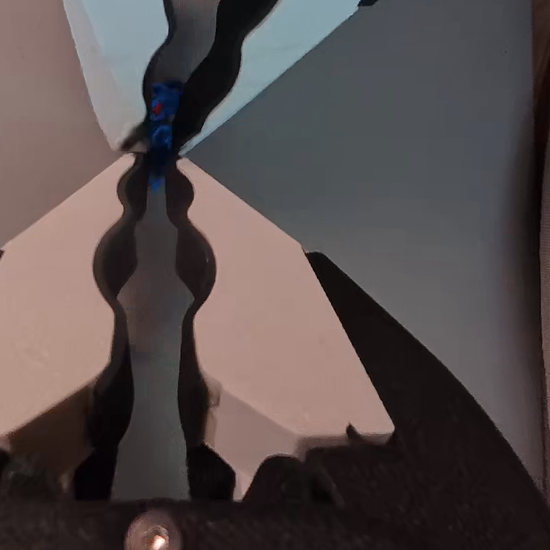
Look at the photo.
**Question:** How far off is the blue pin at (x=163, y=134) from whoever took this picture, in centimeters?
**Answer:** 13.3 cm

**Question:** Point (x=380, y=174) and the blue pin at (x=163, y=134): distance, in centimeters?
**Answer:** 8.6 cm

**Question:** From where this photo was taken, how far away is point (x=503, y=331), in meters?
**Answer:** 0.213 m

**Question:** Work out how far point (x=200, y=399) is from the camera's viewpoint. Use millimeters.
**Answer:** 74 mm

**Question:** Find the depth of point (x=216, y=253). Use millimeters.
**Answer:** 96 mm

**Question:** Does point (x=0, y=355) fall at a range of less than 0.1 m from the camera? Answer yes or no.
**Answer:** yes

